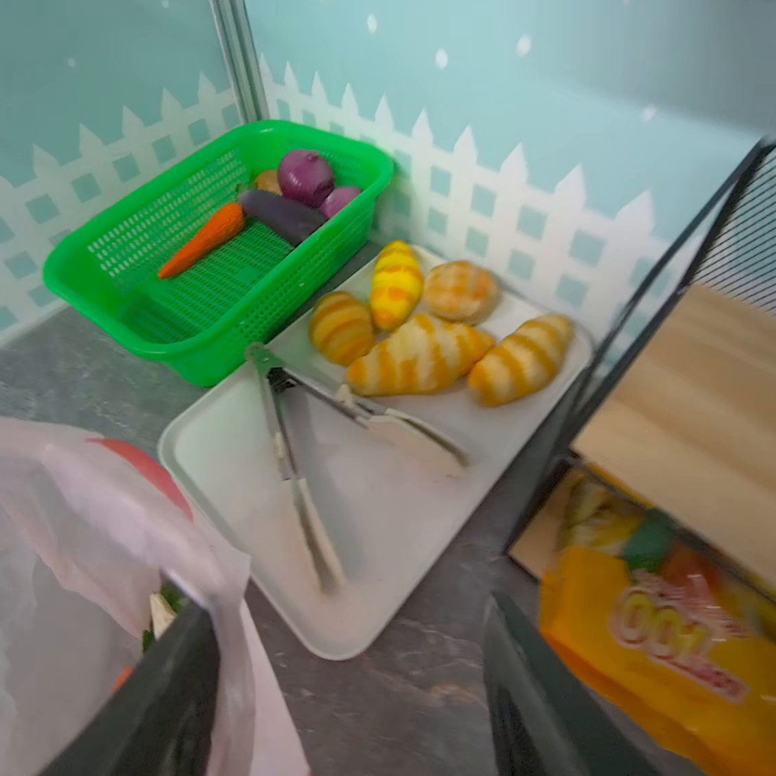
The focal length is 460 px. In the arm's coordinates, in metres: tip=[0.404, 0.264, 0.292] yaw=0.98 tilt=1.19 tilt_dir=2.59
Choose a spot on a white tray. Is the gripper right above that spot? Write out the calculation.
White tray: pixel (382, 526)
Spot straight below the gripper: (383, 744)
Error right in the image ≈ 0.006 m
Error up in the image ≈ 0.135 m
Image right, in the arm's axes = (cos(yaw), sin(yaw)) = (cos(0.98), sin(0.98)) = (0.557, 0.830)
Image up, in the arm's axes = (-sin(yaw), cos(yaw)) = (-0.830, 0.557)
Move = error right × image right + error up × image up = 0.006 × (0.557, 0.830) + 0.135 × (-0.830, 0.557) = (-0.109, 0.080) m
New position = tip + move = (0.404, 0.264) + (-0.109, 0.080) = (0.295, 0.344) m
Distance to move = √((-0.109)² + 0.080²) = 0.135 m
Lined up (within 0.02 m)? 0.135 ≥ 0.02, so no
